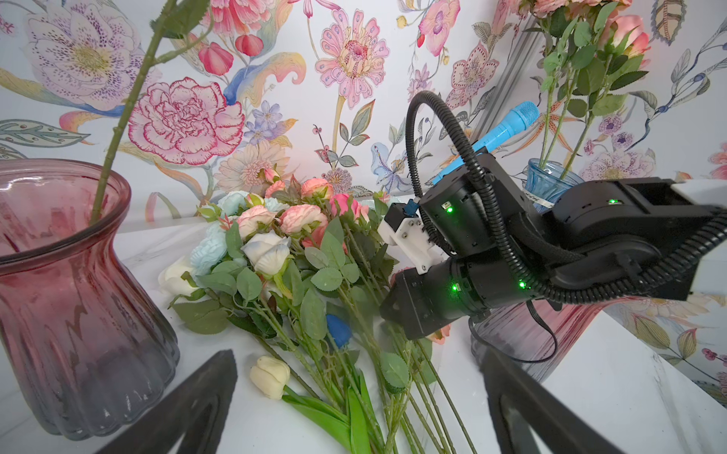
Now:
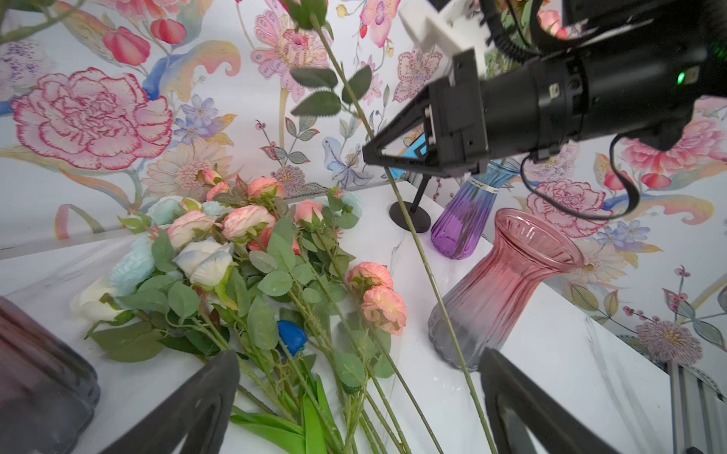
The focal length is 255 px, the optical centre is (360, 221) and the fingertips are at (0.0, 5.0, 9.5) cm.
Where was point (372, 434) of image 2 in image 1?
[411, 437]
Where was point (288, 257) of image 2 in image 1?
[338, 256]
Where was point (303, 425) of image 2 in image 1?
[348, 415]
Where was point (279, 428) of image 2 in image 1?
[326, 413]
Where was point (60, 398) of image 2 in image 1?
[154, 353]
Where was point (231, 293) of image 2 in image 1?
[288, 283]
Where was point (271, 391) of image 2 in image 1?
[319, 379]
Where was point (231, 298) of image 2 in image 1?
[287, 287]
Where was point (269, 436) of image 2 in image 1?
[317, 420]
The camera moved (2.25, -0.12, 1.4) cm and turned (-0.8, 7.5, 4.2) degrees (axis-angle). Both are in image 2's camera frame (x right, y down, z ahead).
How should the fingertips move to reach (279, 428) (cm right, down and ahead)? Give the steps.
Match in image 1: (326, 413)
Lens distortion: small
With the camera's turn undone = (326, 413) rotated by (0.8, -7.5, -4.2) degrees = (306, 415)
Parallax in x = 306 − 279 = 27 px
Pixels from centre = 306 − 360 = -54 px
Depth = (focal length × move right − pixels from centre × move ahead) / parallax = (255 × 2.25 − (-54) × 1.4) / 27 = (573.75 − (-75.6)) / 27 = 649.35 / 27 = 24.1 cm
Right of the camera ≈ -7.6 cm
Down from the camera ≈ 18.4 cm
From the fingertips = (right, down, depth) − fingertips = (-7.6, 18.4, 24.1) − (0.0, 5.0, 9.5) = (-7.6, 13.4, 14.6) cm
If I closed now, would that point be between the fingertips? no
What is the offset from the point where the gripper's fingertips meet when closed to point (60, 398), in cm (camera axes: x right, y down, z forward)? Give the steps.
Match in image 1: (154, 353)
Lens distortion: small
With the camera's turn undone = (154, 353) rotated by (0.8, -7.5, -4.2) degrees = (106, 382)
Parallax in x = 106 − 60 = 46 px
Pixels from centre = 106 − 360 = -254 px
Depth = (focal length × move right − pixels from centre × move ahead) / parallax = (255 × 2.25 − (-254) × 1.4) / 46 = (573.75 − (-355.6)) / 46 = 929.35 / 46 = 20.2 cm
Right of the camera ≈ -23.8 cm
Down from the camera ≈ 13.2 cm
From the fingertips = (right, down, depth) − fingertips = (-23.8, 13.2, 20.2) − (0.0, 5.0, 9.5) = (-23.8, 8.2, 10.7) cm
If I closed now, would that point be between the fingertips? no
